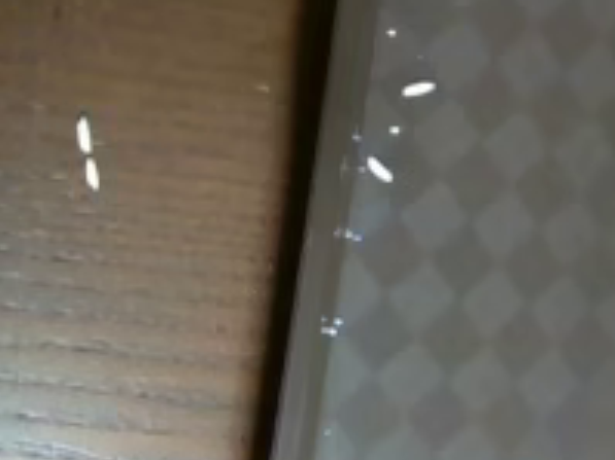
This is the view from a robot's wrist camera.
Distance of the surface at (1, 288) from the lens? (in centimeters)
19.2
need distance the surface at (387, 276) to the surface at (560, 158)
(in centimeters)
4.9
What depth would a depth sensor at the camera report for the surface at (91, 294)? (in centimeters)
19.9
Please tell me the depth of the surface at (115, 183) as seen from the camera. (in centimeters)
19.8
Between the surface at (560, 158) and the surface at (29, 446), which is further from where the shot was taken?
surface at (560, 158)
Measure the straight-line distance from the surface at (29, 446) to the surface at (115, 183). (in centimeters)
5.5
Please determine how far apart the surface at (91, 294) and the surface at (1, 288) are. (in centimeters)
1.8
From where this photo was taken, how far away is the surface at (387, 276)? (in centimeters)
22.0
